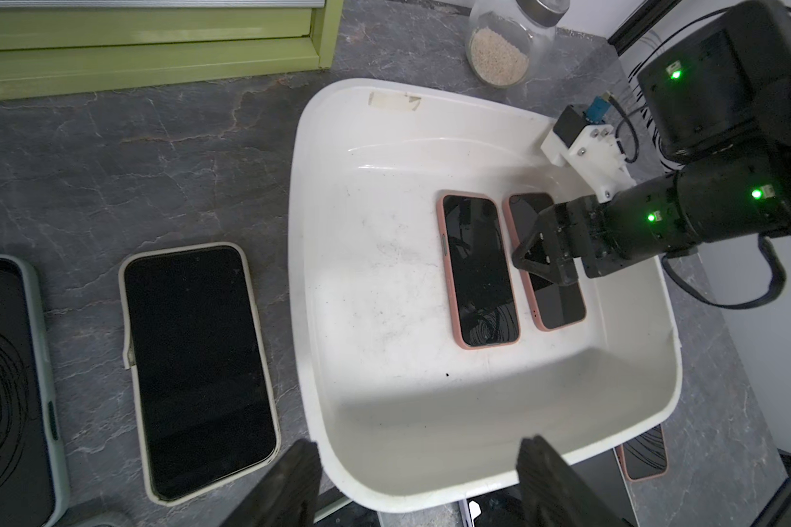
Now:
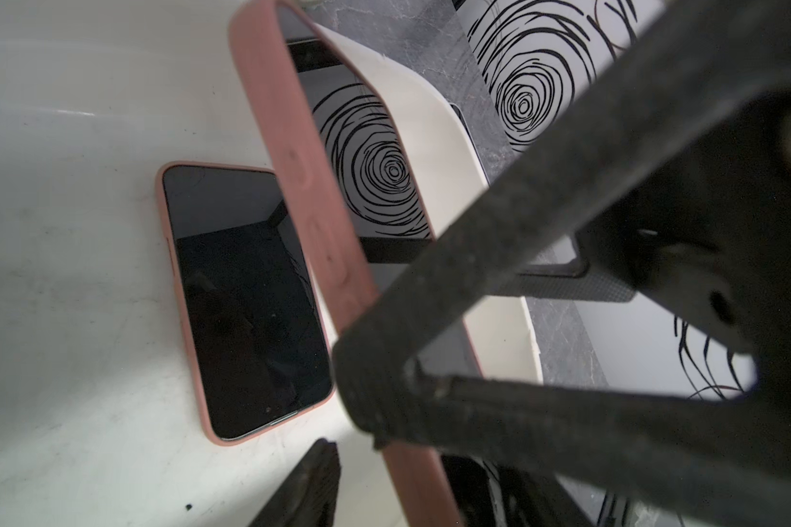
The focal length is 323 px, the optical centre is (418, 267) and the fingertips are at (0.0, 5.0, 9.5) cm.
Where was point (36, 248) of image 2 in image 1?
[396, 233]
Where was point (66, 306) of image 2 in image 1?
[406, 262]
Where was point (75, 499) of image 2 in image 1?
[408, 350]
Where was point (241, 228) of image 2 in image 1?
[474, 236]
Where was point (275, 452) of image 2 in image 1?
[484, 364]
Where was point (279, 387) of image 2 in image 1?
[490, 327]
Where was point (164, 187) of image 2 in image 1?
[443, 206]
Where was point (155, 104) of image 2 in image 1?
[443, 163]
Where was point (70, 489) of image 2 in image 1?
[407, 345]
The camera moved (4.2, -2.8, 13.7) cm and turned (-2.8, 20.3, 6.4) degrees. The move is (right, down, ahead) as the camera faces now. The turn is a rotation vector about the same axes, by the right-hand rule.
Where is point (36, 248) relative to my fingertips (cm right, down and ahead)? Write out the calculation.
Same point in image 1: (396, 233)
Lens distortion: small
Corrected for the turn = (396, 233) rotated by (2.8, -20.3, -6.4) degrees = (267, 223)
Shift in x = 267 - 36 = 231 px
Pixels from centre = 267 - 418 = -151 px
Depth = (focal length * move right - pixels from centre * move ahead) / shift = (323 * 4.2 - (-151) * 13.7) / 231 = (1356.6 - (-2068.7)) / 231 = 3425.3 / 231 = 14.8 cm
Right of the camera = (x - centre x) * depth / focal length = (36 - 418) * 14.8 / 323 = -17.5 cm
Down from the camera = (y - centre y) * depth / focal length = (248 - 267) * 14.8 / 323 = -0.9 cm
From the fingertips = (right, down, depth) - fingertips = (-17.5, -0.9, 14.8) - (0.0, 5.0, 9.5) = (-17.5, -5.9, 5.3) cm
If I closed now, would that point be between the fingertips? no
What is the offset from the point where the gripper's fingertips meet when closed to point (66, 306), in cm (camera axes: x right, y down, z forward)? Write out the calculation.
Same point in image 1: (406, 262)
Lens distortion: small
Corrected for the turn = (406, 262) rotated by (2.8, -20.3, -6.4) degrees = (283, 253)
Shift in x = 283 - 66 = 217 px
Pixels from centre = 283 - 418 = -135 px
Depth = (focal length * move right - pixels from centre * move ahead) / shift = (323 * 4.2 - (-135) * 13.7) / 217 = (1356.6 - (-1849.5)) / 217 = 3206.1 / 217 = 14.8 cm
Right of the camera ≈ -16.2 cm
Down from the camera ≈ 1.6 cm
From the fingertips = (right, down, depth) - fingertips = (-16.2, 1.6, 14.8) - (0.0, 5.0, 9.5) = (-16.2, -3.4, 5.3) cm
If I closed now, would that point be between the fingertips? no
